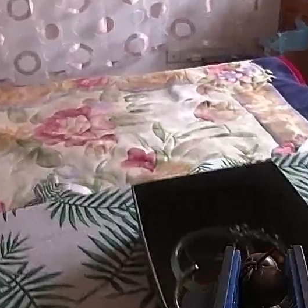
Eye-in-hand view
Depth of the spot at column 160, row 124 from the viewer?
It's about 42.7 in away.

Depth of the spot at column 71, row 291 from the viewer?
It's about 10.8 in away.

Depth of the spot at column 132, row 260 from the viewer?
It's about 11.7 in away.

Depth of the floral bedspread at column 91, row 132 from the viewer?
It's about 42.0 in away.

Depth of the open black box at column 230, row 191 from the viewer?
It's about 12.0 in away.

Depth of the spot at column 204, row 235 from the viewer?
It's about 11.7 in away.

